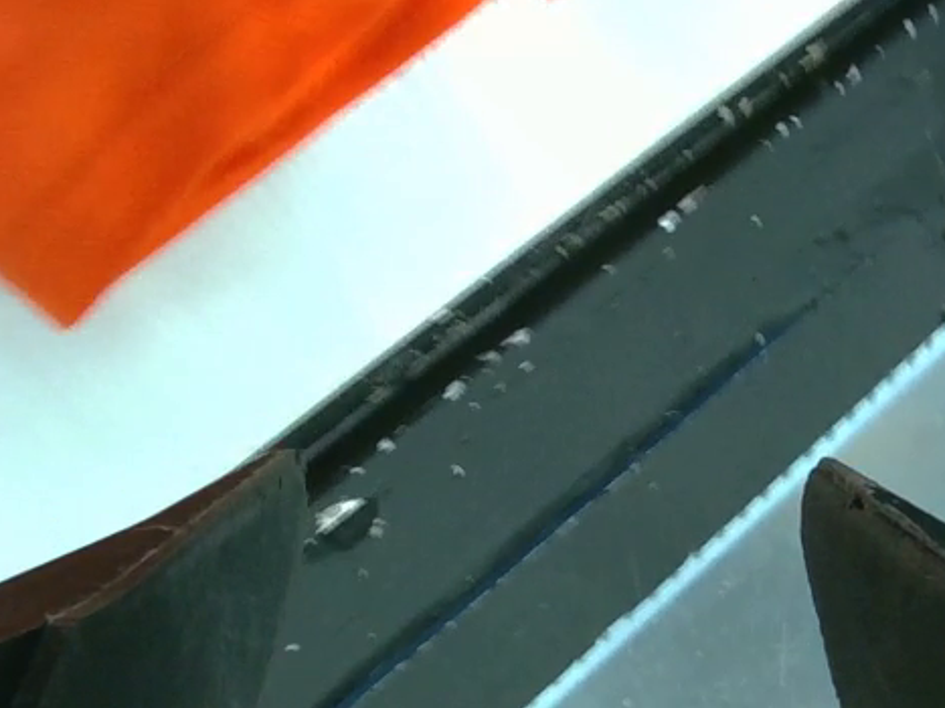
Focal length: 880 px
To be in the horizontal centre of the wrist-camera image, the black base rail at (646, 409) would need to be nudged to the left.
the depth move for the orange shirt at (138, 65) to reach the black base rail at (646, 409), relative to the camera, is farther
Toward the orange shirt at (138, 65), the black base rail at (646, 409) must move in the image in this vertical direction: up.
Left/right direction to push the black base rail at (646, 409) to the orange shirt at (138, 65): left.
